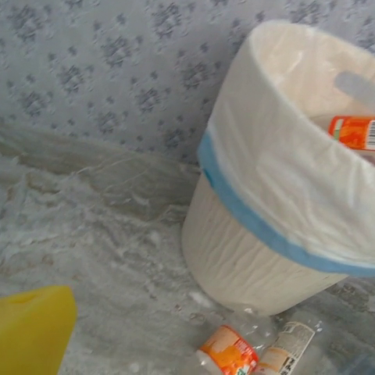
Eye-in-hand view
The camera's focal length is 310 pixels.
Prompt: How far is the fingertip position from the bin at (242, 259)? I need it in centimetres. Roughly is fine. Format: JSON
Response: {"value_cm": 24}

